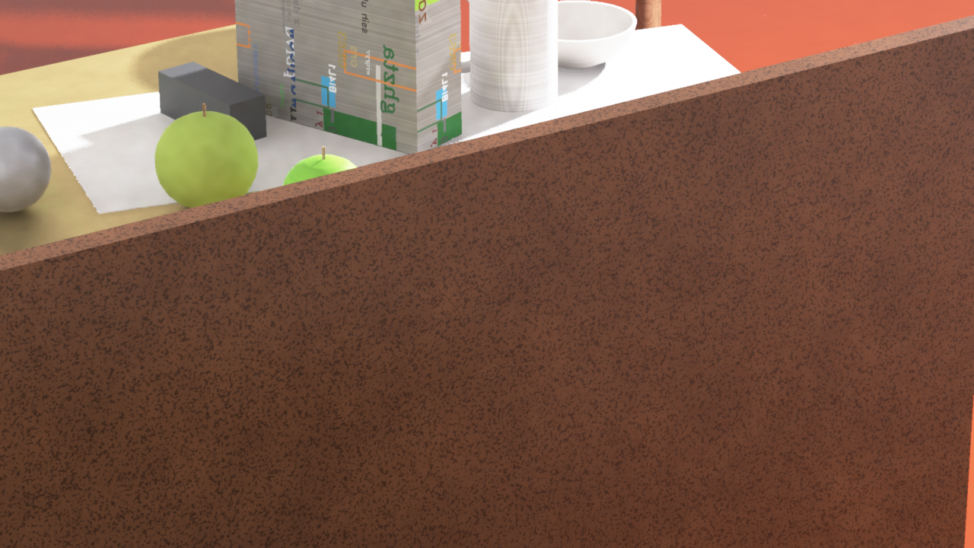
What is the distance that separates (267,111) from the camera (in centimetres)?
269.1

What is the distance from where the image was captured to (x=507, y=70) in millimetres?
2682

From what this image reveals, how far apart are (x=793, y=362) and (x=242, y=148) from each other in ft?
1.632

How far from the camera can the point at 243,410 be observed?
6.501 ft

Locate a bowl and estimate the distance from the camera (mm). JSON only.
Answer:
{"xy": [591, 33], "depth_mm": 2838}

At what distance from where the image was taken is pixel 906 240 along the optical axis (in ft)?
7.376

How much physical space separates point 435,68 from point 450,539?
1.948 ft

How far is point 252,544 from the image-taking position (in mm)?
2021

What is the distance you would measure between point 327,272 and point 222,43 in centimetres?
91.0

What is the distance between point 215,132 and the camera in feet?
8.117

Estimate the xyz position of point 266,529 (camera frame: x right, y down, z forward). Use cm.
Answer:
(-13.8, 16.0, 202.4)

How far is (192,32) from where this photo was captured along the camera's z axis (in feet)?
16.011

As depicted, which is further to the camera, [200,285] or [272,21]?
[272,21]

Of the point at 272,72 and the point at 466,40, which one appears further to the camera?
the point at 466,40

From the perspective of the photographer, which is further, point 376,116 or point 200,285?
point 376,116

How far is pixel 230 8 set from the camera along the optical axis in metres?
4.977

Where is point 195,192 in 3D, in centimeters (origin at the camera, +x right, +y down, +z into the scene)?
(-22.3, -6.3, 247.6)

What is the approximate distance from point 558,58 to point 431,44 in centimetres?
21.1
